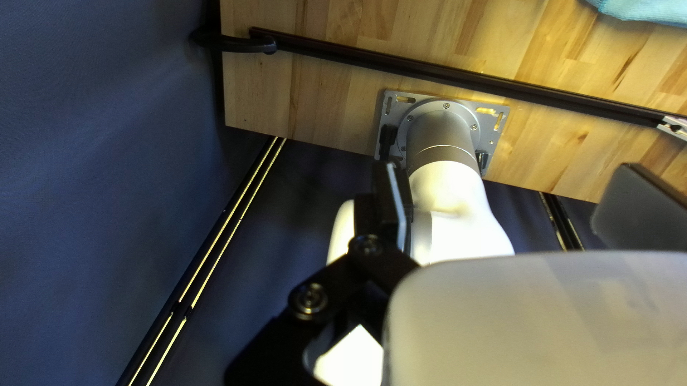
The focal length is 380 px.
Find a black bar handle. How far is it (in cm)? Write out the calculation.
Position in the image: (211, 39)
Endpoints: (190, 35), (277, 48)
Size in pixels = √((277 - 190)² + (48 - 35)²) = 88 px
True size ≈ 11.9 cm
Depth = focal length × true size / size in pixels = 380 × 11.9 / 88 = 51.4 cm
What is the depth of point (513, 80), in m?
0.527
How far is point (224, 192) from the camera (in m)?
0.779
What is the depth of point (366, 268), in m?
0.097
